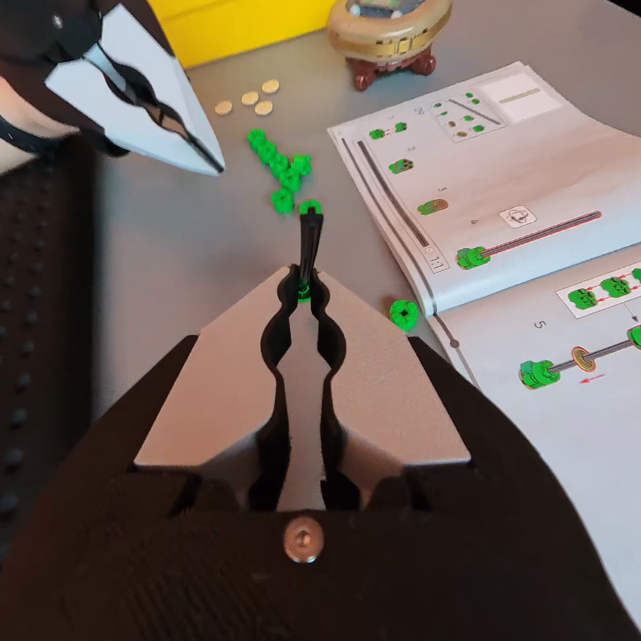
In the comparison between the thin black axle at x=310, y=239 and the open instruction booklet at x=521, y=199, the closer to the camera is the thin black axle.
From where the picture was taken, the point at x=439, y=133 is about 0.27 meters away.
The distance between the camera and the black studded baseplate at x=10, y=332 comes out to 0.22 meters.
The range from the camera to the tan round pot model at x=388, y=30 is 0.25 meters.
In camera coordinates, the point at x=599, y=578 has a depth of 0.05 meters.
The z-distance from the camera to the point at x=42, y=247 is 0.25 meters.
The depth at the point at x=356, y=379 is 0.08 meters.
